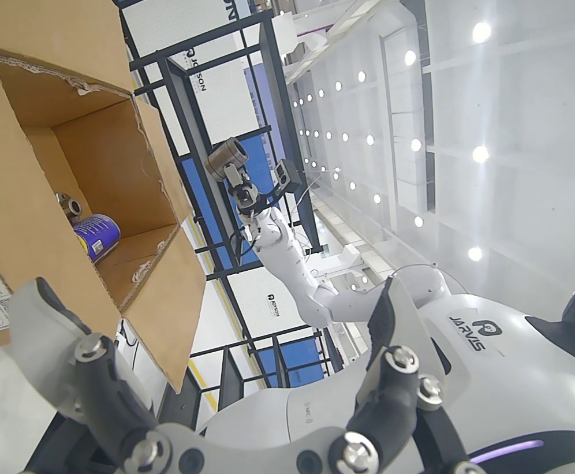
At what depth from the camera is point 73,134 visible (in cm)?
44.0

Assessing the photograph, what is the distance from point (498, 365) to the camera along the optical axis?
342 mm

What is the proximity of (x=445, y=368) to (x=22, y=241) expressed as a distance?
1.553 ft

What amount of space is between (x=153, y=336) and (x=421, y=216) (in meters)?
6.371

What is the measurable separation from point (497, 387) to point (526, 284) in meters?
5.647

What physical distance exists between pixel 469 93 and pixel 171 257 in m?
5.703

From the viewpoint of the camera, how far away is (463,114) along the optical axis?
4.864 meters

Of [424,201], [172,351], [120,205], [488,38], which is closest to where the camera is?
[172,351]

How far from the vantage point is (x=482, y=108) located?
4.618 m

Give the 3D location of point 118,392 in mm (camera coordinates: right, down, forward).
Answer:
(-45, 41, 64)

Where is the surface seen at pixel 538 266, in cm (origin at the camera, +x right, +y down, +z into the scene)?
(385.3, 44.7, 447.7)

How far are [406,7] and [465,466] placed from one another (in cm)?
652.4

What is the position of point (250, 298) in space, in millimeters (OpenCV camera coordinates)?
(-479, 798, 3511)

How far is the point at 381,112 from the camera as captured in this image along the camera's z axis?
5.871m

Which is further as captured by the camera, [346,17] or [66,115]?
[346,17]

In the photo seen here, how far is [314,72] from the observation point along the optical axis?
7.017 m

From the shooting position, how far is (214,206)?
1.022 m

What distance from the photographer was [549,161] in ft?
13.381

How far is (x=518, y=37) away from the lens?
3.968 m

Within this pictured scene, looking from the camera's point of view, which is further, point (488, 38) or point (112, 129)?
point (488, 38)

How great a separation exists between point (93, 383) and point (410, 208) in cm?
658.6

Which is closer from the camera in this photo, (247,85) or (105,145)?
(105,145)

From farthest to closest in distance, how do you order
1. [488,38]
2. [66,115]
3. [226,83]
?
[488,38] > [226,83] > [66,115]
